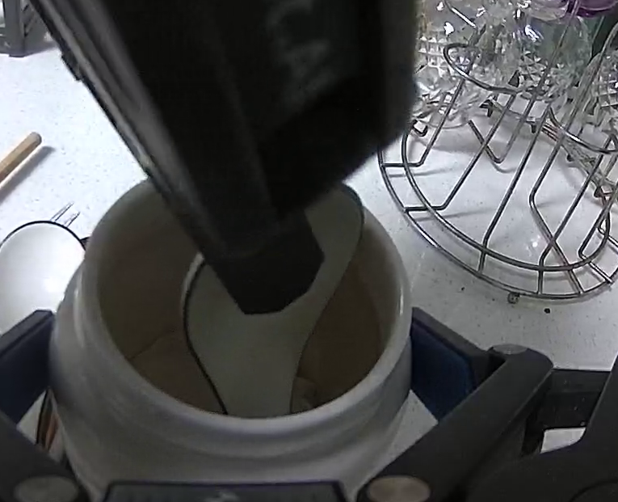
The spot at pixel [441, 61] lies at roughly 30.5 cm from the camera.
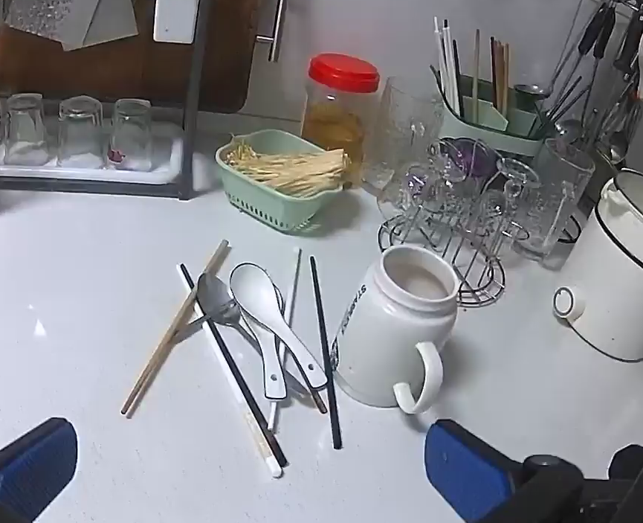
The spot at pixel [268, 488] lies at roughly 40.3 cm from the camera.
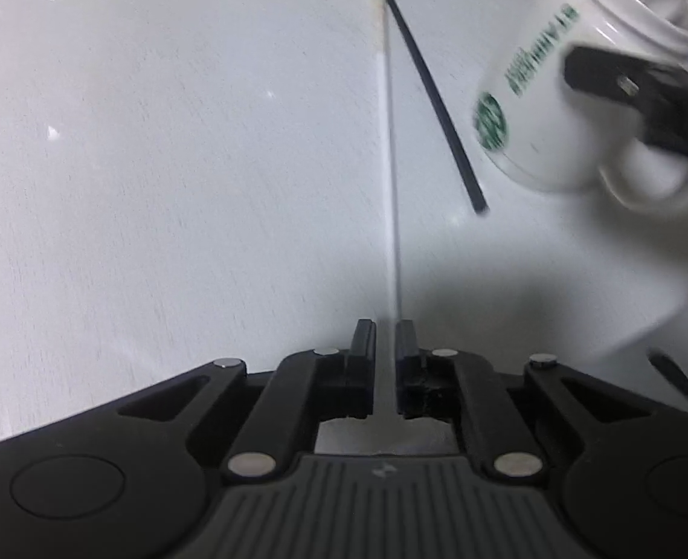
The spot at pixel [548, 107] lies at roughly 18.3 cm from the camera.
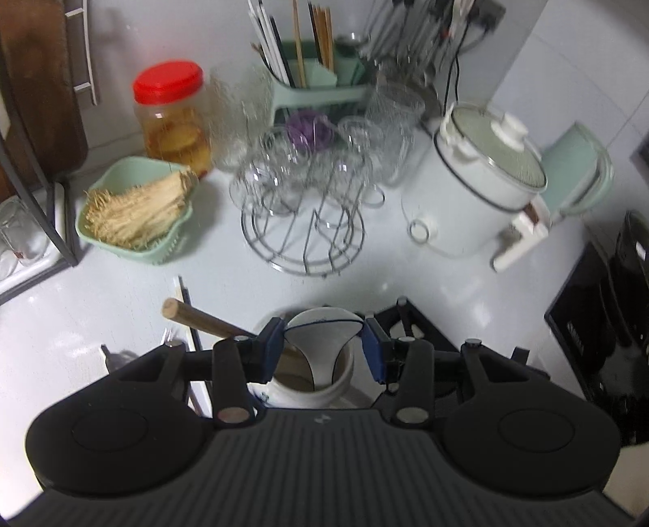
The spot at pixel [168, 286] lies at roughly 32.9 cm from the camera.
